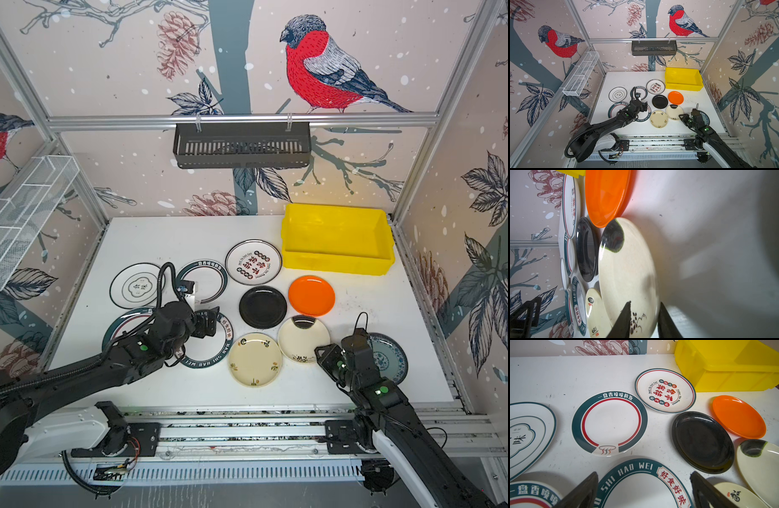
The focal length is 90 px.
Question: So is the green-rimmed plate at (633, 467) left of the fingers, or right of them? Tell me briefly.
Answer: From what I can see, left.

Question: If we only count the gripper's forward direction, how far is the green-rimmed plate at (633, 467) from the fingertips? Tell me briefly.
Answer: 2.7 in or so.

